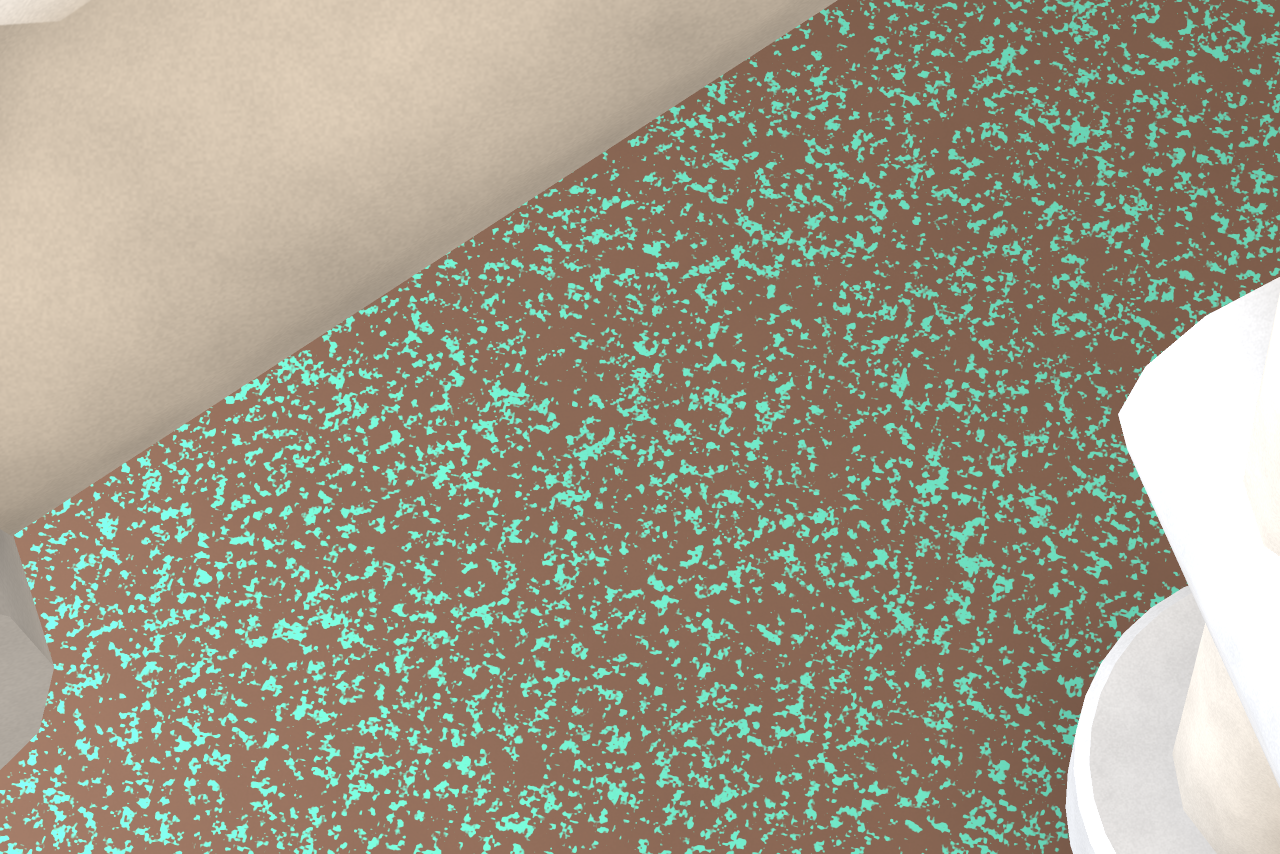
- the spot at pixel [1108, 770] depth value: 1.25m.
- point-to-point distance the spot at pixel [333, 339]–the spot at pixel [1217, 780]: 0.31m.
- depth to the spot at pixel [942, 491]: 1.34m.
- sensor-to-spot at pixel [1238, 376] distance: 1.11m.
